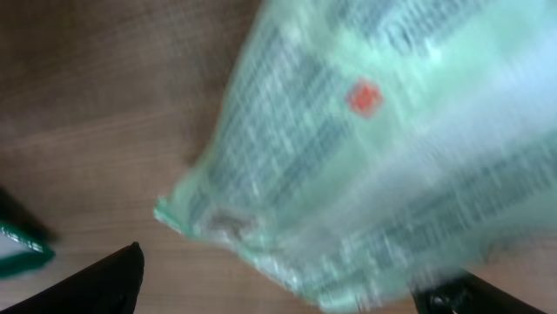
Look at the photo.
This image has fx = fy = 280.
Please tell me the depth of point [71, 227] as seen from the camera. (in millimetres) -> 155 millimetres
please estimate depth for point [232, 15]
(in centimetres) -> 7.1 centimetres
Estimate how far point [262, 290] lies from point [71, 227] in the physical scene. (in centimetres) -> 11.1 centimetres
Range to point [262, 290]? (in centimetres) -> 15.0 centimetres
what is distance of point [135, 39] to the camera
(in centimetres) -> 8.1 centimetres
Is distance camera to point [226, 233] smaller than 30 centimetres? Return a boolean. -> true
